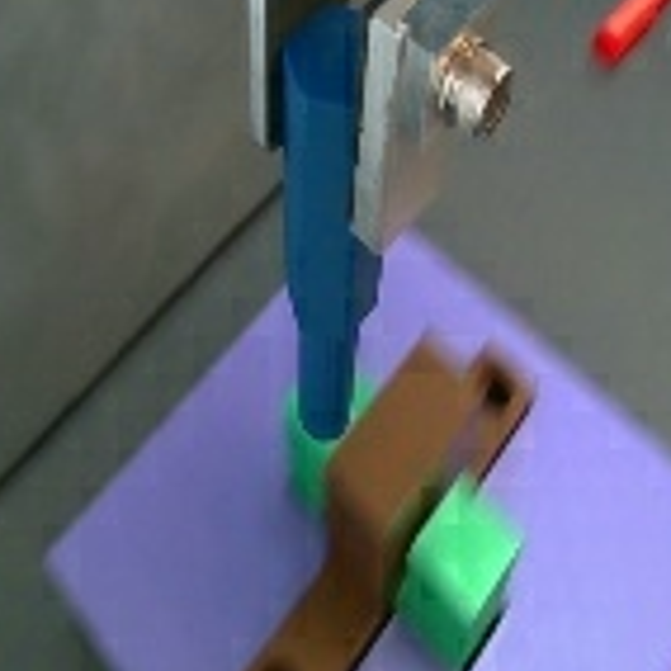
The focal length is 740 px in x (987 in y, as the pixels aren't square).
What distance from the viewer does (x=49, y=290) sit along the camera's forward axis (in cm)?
42.3

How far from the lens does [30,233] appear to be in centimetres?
41.5

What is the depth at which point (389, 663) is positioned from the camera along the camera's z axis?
320 mm

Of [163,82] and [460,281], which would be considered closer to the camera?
[460,281]

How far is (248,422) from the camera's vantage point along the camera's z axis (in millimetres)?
371

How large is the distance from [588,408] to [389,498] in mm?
151

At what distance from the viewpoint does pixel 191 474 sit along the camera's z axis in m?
0.36

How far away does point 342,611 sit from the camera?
320 millimetres

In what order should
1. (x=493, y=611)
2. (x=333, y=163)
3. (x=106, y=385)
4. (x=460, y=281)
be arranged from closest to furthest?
(x=333, y=163) < (x=493, y=611) < (x=460, y=281) < (x=106, y=385)

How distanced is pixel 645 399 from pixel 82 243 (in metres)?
0.34

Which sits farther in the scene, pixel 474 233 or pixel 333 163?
pixel 474 233

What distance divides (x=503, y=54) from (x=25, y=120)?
0.35 meters

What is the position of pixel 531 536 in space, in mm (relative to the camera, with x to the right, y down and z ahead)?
(89, 68, 344)

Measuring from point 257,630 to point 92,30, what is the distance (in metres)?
0.28

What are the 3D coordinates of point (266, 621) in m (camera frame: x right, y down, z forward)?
(-0.031, 0.094, 0.328)

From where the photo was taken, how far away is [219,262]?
48.6 centimetres

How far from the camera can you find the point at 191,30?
0.47m

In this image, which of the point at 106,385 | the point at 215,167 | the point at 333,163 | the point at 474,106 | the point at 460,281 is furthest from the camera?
the point at 215,167

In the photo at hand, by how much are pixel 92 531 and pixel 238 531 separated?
0.07m

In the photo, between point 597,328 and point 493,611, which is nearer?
point 493,611

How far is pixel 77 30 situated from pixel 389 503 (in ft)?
0.97

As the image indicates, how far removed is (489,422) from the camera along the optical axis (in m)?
0.36

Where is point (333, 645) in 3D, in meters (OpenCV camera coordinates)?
(-0.001, 0.097, 0.314)
